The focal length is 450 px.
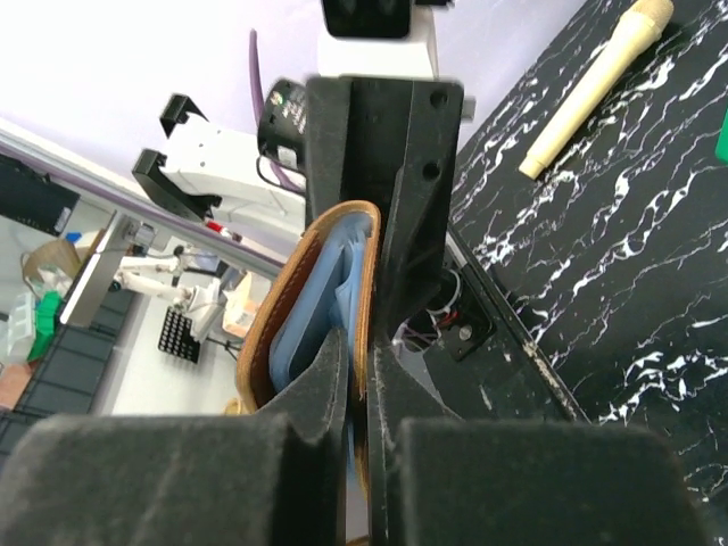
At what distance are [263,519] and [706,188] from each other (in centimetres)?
49.5

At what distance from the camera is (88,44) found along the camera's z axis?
626 mm

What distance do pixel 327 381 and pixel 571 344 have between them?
411 mm

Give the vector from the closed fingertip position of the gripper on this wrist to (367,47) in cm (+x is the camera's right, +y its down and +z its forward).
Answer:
(0.3, -12.9, 6.2)

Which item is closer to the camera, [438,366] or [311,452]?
[311,452]

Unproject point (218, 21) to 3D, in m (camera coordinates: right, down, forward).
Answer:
(-0.209, -0.368, 0.634)

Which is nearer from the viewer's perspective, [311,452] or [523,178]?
[311,452]

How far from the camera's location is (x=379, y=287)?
0.170m

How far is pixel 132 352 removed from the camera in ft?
8.582

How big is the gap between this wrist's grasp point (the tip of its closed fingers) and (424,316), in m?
0.505

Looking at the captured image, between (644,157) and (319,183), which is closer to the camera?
(319,183)

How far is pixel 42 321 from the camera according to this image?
238.8 centimetres

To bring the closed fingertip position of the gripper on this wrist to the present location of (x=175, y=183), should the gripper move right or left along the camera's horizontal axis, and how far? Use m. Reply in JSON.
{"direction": "left", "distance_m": 0.186}

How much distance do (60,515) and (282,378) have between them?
0.301 ft

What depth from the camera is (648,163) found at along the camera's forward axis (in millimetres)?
456

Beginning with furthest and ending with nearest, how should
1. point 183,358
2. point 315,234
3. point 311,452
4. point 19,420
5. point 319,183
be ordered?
point 183,358 > point 19,420 > point 319,183 > point 315,234 > point 311,452

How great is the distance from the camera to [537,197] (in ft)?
1.855

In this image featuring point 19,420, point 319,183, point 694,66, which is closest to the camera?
point 319,183

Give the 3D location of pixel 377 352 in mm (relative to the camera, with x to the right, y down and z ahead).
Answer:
(3, 19, 116)

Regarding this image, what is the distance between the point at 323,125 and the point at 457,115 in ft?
0.195

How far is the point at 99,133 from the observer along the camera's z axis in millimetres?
703

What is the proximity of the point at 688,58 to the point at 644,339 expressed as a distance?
317 millimetres

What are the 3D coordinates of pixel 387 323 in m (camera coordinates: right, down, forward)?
(0.008, 0.017, 0.166)

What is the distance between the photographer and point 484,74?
29.18 inches

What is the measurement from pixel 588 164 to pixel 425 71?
390mm

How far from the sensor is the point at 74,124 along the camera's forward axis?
688 millimetres

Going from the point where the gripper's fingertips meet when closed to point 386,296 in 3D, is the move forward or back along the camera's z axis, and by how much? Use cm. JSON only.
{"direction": "forward", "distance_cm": 2.0}
